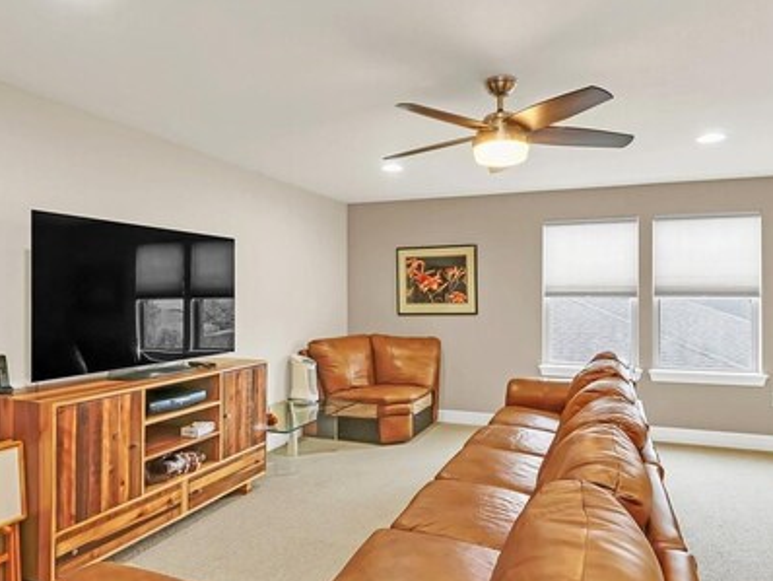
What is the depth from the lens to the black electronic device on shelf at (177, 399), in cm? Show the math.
Edge pixels: (146, 406), (207, 393)
Physical span parallel to the image plane ≈ 38.7 cm
Apparent span = √((207 − 146)² + (406 − 393)²) = 62 px
Focal length ≈ 520 px
Distance from the camera = focal length × physical span ÷ apparent span = 520 × 38.7 ÷ 62 = 324.6 cm
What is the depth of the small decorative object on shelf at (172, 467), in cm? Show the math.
Edge pixels: (146, 477), (206, 455)
Physical span parallel to the image plane ≈ 39.0 cm
Apparent span = √((206 − 146)² + (477 − 455)²) = 64 px
Distance from the camera = focal length × physical span ÷ apparent span = 520 × 39.0 ÷ 64 = 316.9 cm
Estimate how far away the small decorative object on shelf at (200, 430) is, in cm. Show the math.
Edge pixels: (180, 431), (216, 427)
Physical span parallel to the image plane ≈ 23.0 cm
Apparent span = √((216 − 180)² + (431 − 427)²) = 36 px
Distance from the camera = focal length × physical span ÷ apparent span = 520 × 23.0 ÷ 36 = 332.2 cm
